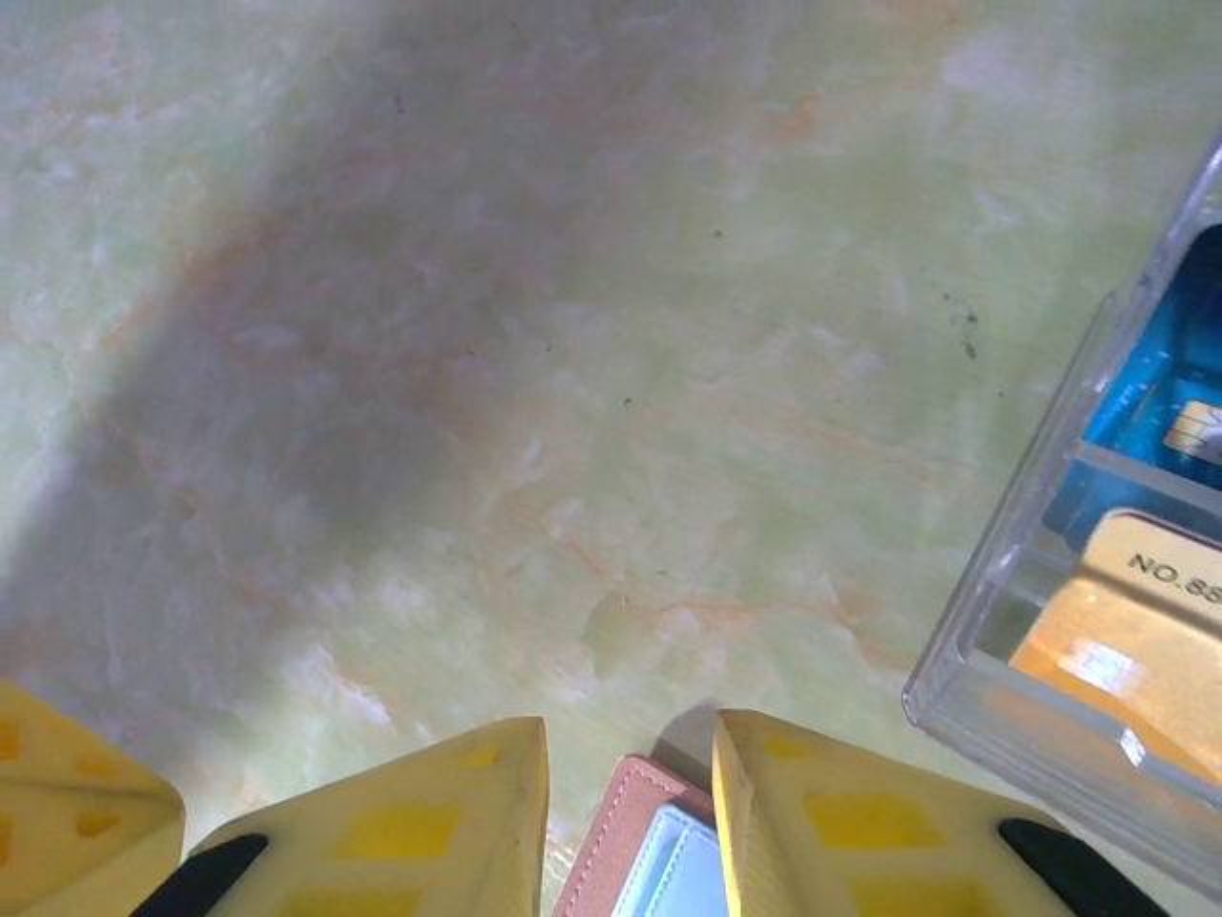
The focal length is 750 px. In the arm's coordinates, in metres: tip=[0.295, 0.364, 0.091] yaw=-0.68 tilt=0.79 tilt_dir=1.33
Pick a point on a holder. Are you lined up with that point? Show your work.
Holder: pixel (640, 864)
Going straight down, the gripper lands at: (768, 709)
Offset right in the image: about -0.027 m
Offset up in the image: about -0.031 m
Image right, in the arm's axes = (cos(yaw), sin(yaw)) = (cos(-0.68), sin(-0.68)) = (0.778, -0.629)
Image up, in the arm's axes = (-sin(yaw), cos(yaw)) = (0.629, 0.778)
Move = offset right * image right + offset up * image up = -0.027 * (0.778, -0.629) + (-0.031) * (0.629, 0.778) = (-0.041, -0.007) m
Goal = tip + move = (0.295, 0.364) + (-0.041, -0.007) = (0.254, 0.357) m
Distance to move = sqrt((-0.041)^2 + (-0.007)^2) = 0.042 m
Lined up (within 0.02 m)? 0.042 >= 0.02, so no
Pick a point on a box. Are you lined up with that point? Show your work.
Box: pixel (1070, 631)
Going straight down, the gripper lands at: (768, 709)
Offset right in the image: about 0.056 m
Offset up in the image: about 0.014 m
Image right, in the arm's axes = (cos(yaw), sin(yaw)) = (cos(-0.68), sin(-0.68)) = (0.778, -0.629)
Image up, in the arm's axes = (-sin(yaw), cos(yaw)) = (0.629, 0.778)
Move = offset right * image right + offset up * image up = 0.056 * (0.778, -0.629) + 0.014 * (0.629, 0.778) = (0.052, -0.024) m
Goal = tip + move = (0.295, 0.364) + (0.052, -0.024) = (0.347, 0.340) m
Distance to move = sqrt(0.052^2 + (-0.024)^2) = 0.057 m
Lined up (within 0.02 m)? 0.057 >= 0.02, so no
